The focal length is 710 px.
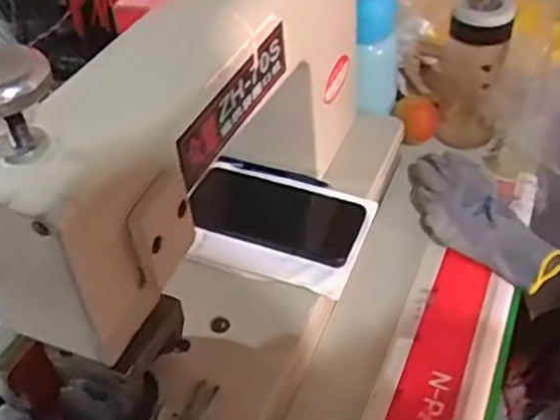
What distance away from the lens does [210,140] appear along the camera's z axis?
1.574 feet

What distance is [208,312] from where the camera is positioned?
63.5 centimetres

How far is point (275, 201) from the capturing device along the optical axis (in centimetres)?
72.2

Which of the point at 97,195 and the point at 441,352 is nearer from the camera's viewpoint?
the point at 97,195

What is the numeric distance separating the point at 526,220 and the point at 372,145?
17.3 centimetres

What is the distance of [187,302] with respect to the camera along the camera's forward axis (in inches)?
25.28

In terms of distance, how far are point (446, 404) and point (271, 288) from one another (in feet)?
0.566

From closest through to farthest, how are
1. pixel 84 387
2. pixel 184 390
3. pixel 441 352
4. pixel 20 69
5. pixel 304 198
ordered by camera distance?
pixel 20 69 → pixel 84 387 → pixel 184 390 → pixel 441 352 → pixel 304 198

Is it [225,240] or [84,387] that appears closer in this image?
[84,387]

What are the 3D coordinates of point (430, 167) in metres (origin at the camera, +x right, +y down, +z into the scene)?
(0.160, -0.045, 0.757)

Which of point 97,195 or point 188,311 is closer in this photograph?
point 97,195

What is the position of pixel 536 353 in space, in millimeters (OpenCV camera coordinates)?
(454, 254, 1268)

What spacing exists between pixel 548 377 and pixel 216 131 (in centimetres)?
99.3

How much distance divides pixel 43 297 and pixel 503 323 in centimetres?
40.2

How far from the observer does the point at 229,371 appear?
557 millimetres

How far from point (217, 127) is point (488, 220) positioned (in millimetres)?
338

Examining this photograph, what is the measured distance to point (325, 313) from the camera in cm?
61.6

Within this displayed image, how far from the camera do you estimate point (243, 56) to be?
1.638 feet

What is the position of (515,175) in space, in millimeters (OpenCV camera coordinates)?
(251, -37, 764)

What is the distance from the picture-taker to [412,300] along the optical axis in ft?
2.183

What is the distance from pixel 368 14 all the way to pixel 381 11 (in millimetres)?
16

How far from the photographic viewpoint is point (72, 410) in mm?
527

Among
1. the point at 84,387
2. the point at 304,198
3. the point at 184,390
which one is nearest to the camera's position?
the point at 84,387
